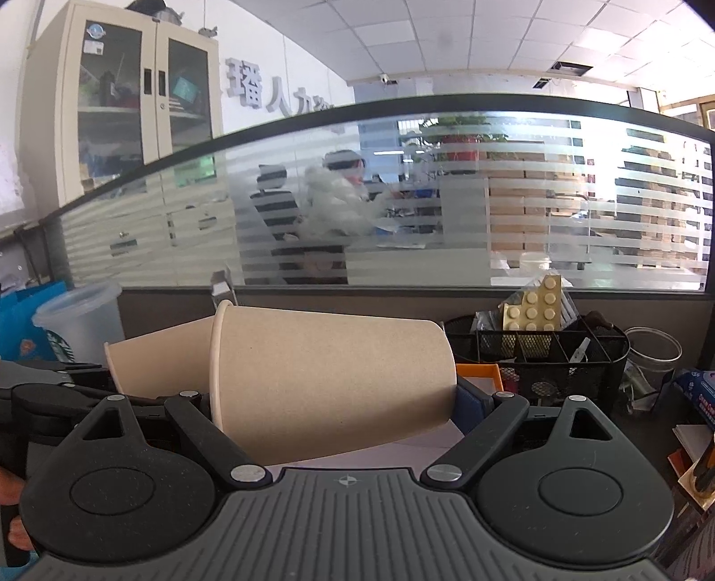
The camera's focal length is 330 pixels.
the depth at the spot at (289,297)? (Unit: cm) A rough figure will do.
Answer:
Around 44 cm.
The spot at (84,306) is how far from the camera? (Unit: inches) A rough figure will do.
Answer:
Around 14 in.
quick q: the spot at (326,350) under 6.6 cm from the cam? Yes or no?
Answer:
No.
